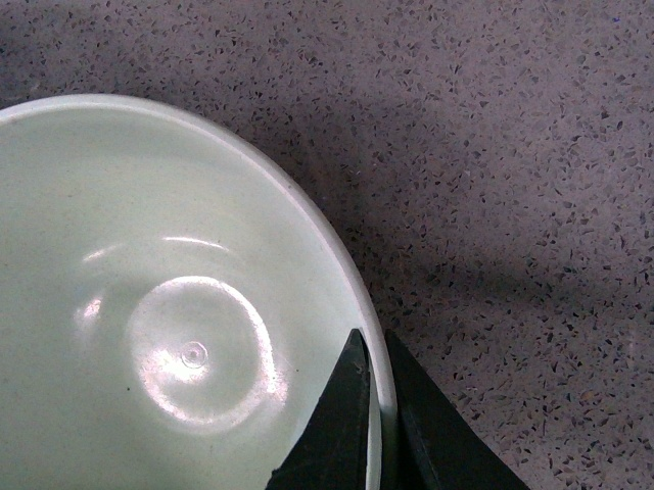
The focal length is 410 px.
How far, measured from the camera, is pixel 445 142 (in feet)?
0.47

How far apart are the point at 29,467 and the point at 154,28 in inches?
6.30

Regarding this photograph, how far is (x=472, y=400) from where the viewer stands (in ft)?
0.43

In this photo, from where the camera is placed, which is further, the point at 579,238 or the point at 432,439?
the point at 579,238

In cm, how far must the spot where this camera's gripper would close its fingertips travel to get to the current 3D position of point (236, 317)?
4.7

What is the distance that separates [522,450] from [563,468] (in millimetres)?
13

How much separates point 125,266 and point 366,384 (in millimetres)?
91

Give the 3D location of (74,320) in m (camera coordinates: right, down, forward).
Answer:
(-0.081, 0.022, 0.129)

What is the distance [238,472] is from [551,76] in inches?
6.61

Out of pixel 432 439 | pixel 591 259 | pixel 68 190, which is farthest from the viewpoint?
pixel 591 259

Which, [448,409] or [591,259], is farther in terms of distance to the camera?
[591,259]

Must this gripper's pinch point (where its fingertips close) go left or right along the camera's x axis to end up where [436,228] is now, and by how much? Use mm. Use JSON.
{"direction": "right", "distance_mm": 30}

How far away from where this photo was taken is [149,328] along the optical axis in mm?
132

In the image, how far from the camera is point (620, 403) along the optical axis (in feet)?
0.41

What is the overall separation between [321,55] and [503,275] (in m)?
0.10

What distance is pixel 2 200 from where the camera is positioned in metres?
0.10

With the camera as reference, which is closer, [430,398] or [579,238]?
[430,398]

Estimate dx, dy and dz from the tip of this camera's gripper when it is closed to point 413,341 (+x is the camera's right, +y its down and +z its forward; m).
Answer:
(0.021, 0.008, 0.035)

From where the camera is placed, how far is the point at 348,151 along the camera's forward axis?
14.6 centimetres

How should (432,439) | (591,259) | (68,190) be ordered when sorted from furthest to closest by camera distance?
1. (591,259)
2. (68,190)
3. (432,439)

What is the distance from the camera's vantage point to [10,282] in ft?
0.39

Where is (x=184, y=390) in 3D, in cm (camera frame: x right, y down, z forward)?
(-4.6, 4.5, 13.0)

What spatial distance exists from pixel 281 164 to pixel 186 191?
1.79 inches

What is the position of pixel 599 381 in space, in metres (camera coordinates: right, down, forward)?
(0.086, 0.042, 0.128)

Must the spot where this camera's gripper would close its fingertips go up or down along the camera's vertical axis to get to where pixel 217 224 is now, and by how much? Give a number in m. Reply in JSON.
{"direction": "up", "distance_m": 0.030}

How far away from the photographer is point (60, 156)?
0.320 feet

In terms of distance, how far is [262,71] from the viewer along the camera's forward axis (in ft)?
0.50
